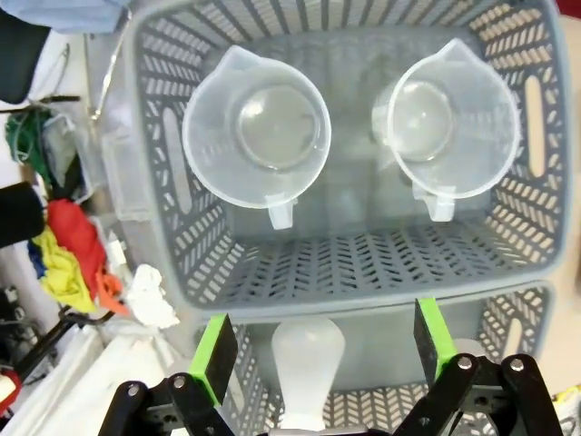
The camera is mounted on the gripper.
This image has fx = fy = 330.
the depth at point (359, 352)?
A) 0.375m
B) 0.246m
A
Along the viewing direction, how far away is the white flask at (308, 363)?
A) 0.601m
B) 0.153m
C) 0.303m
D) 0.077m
C
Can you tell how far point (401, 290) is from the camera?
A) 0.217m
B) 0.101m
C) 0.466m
A
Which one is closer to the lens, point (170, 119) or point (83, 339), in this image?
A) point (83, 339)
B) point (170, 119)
B
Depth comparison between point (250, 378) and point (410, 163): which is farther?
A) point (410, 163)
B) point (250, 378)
B
